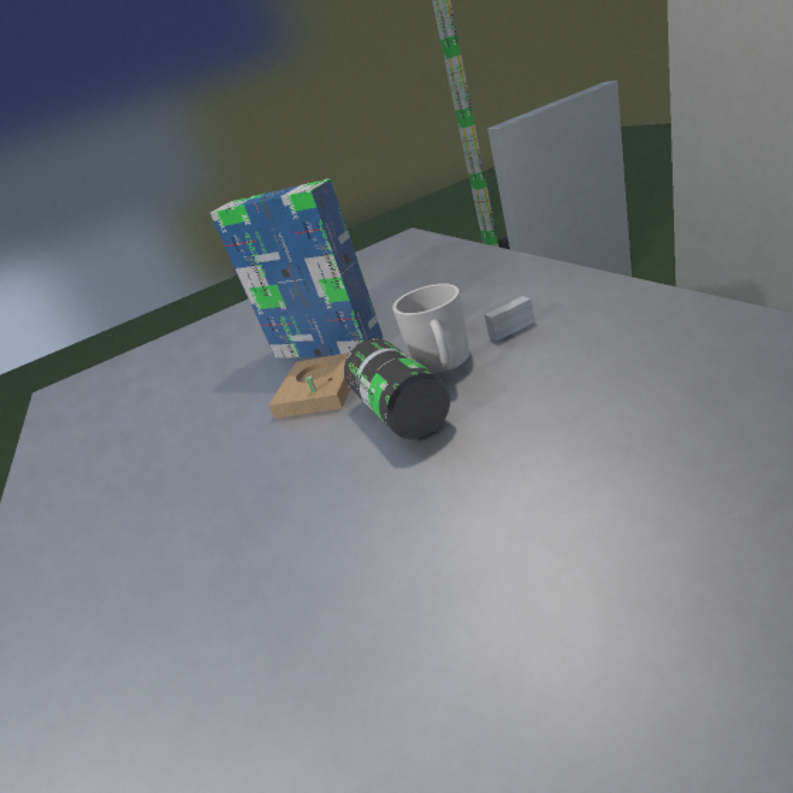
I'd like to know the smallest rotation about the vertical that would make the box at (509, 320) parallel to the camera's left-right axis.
26°.
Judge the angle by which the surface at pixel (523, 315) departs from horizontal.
90°.
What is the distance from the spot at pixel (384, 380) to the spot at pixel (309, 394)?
5.6 in.
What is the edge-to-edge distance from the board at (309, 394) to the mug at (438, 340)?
2.8 in.
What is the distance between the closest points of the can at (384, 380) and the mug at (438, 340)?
0.7 in.
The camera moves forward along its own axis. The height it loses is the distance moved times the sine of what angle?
30°.
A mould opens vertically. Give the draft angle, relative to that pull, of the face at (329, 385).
89°.
